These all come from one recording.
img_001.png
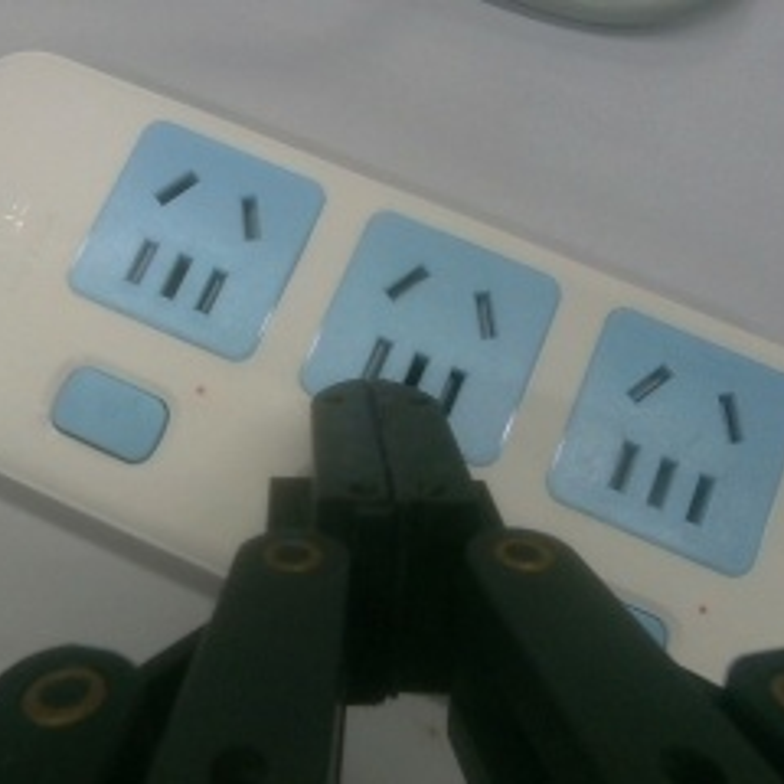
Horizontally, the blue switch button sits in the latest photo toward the left.
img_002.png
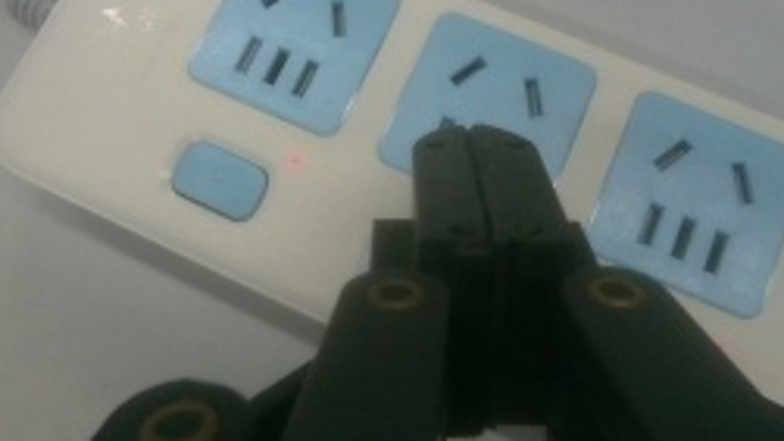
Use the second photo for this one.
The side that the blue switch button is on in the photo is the left.
